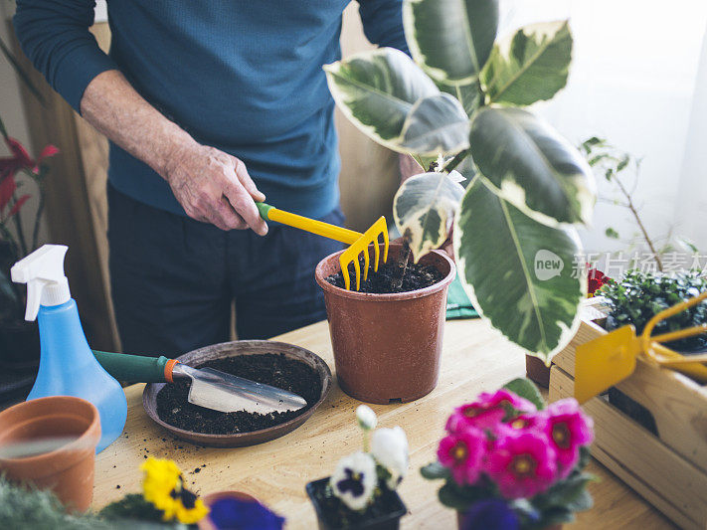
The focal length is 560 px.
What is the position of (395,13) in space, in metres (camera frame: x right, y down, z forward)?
(0.09, -0.56, 1.26)

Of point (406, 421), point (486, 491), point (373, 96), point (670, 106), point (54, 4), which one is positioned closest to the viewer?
point (486, 491)

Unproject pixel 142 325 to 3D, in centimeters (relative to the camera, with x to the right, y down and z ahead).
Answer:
(-50, 14, 133)

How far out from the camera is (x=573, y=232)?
2.15 feet

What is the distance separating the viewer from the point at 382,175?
227 cm

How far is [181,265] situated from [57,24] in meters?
0.55

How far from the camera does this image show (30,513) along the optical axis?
50 centimetres

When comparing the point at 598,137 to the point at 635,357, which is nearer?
the point at 635,357

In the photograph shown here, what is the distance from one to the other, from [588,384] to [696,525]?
0.18 metres

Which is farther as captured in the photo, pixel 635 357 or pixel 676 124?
pixel 676 124

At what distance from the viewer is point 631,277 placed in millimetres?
739

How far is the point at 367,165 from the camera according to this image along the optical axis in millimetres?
2222

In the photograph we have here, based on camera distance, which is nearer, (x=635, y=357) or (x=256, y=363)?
(x=635, y=357)

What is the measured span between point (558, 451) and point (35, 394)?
2.12ft

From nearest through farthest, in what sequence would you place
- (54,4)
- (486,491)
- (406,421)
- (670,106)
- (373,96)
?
(486,491) < (373,96) < (406,421) < (54,4) < (670,106)

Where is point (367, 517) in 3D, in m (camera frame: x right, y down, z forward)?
(0.01, 0.24, 0.53)

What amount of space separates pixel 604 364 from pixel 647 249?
44.2 inches

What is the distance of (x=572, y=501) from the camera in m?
0.49

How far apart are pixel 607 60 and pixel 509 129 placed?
1210 mm

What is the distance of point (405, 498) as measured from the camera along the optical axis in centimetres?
67

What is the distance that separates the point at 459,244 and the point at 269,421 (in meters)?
0.37

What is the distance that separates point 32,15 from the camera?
1150 millimetres

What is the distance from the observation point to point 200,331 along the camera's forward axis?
1.35 meters
